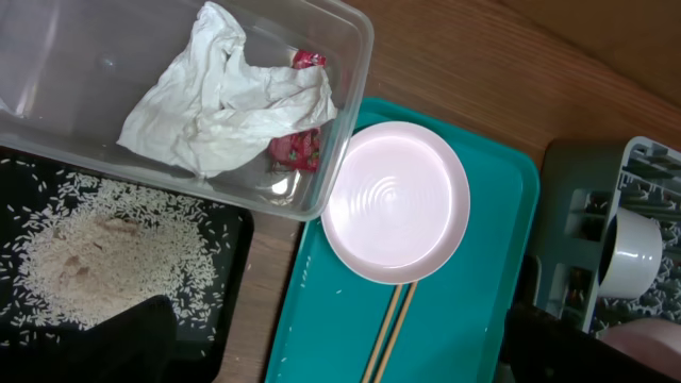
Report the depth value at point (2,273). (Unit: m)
0.308 m
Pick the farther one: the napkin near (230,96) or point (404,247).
point (404,247)
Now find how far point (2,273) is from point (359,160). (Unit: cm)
35.4 cm
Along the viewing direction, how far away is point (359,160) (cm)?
39.9 cm
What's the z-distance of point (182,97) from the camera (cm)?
32.0 cm
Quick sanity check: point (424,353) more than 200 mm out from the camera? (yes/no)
yes
